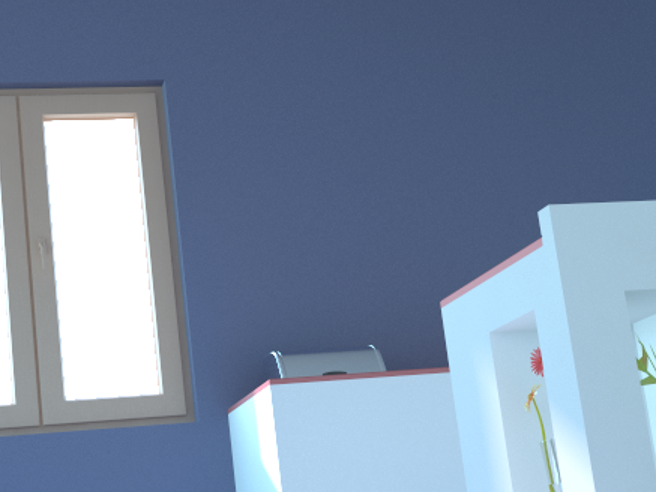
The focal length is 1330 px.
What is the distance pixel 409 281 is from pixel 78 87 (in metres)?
1.40

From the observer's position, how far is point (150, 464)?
4.47m

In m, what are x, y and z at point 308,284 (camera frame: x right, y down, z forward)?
(-0.07, 0.14, 4.81)

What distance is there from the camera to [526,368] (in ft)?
9.59

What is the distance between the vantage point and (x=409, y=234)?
196 inches

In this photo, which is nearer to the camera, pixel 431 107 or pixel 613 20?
pixel 431 107

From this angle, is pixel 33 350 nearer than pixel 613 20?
Yes

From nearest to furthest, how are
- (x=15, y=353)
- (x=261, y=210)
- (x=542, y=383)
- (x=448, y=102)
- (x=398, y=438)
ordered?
(x=542, y=383) → (x=398, y=438) → (x=15, y=353) → (x=261, y=210) → (x=448, y=102)

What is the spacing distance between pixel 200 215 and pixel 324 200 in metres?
0.47

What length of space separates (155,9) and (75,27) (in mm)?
308

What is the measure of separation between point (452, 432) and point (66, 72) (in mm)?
1891

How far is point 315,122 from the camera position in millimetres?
4991

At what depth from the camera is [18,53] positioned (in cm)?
473

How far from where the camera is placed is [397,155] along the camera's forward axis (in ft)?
16.6

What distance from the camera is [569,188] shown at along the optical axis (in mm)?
5216

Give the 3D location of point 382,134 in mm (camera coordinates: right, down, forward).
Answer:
(199, -418, 5053)

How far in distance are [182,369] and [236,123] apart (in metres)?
0.94

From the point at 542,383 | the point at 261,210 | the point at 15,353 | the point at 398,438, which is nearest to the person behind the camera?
the point at 542,383

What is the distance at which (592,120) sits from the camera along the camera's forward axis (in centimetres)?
533

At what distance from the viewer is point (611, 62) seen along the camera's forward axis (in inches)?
214

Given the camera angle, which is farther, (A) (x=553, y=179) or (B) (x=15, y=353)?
(A) (x=553, y=179)

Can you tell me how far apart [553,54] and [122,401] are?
2.20 meters

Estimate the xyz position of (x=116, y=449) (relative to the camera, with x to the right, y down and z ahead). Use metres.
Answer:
(-0.72, 0.69, 4.45)
